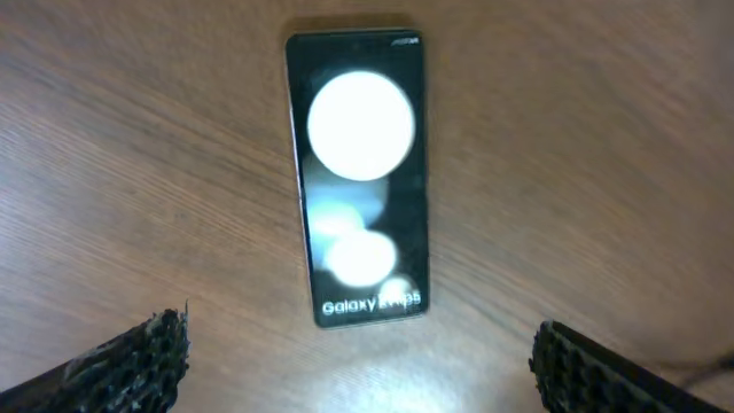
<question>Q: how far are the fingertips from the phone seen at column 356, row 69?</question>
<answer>Approximately 13.7 cm.</answer>
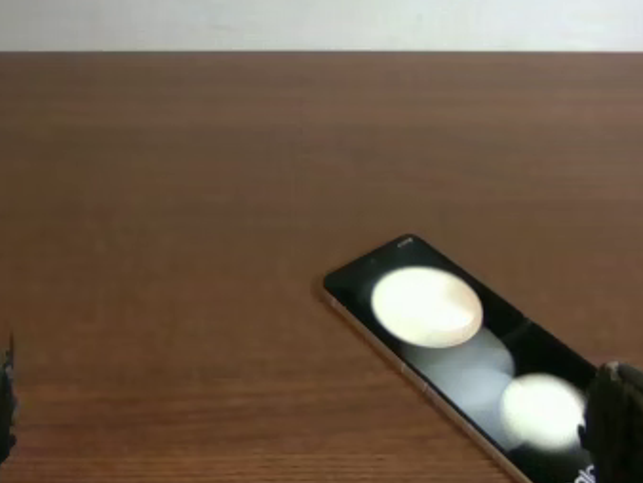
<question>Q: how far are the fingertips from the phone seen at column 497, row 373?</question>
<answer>Approximately 21.9 cm.</answer>
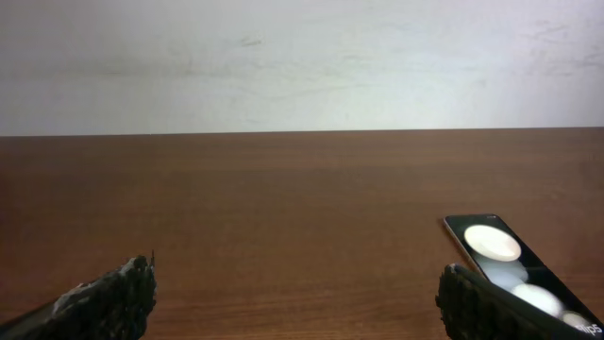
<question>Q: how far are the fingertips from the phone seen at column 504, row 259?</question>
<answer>Approximately 32.1 cm.</answer>
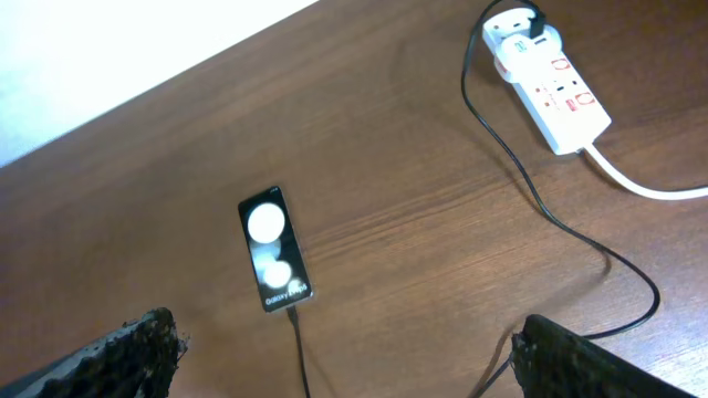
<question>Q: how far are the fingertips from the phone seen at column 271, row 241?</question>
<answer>Approximately 41.6 cm.</answer>
